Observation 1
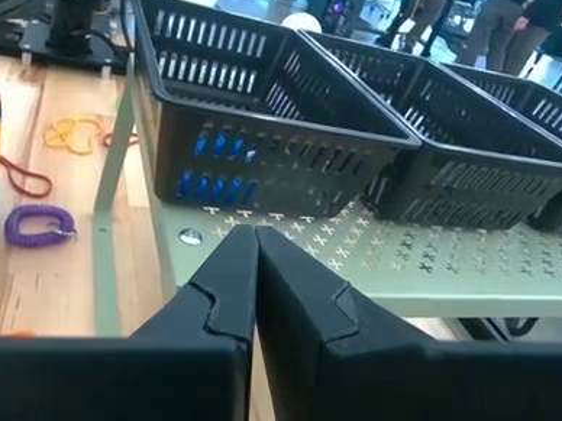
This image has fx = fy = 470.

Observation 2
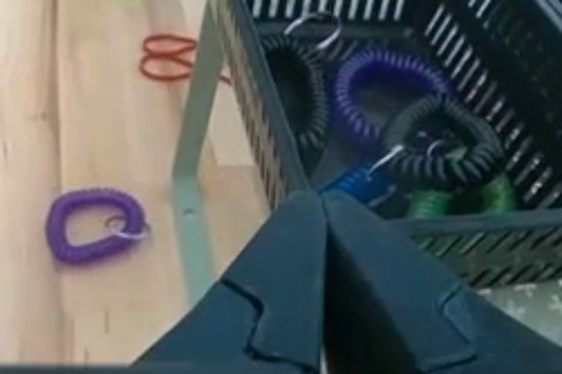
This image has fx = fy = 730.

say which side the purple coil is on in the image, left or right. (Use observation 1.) Left
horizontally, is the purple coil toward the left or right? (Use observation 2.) Left
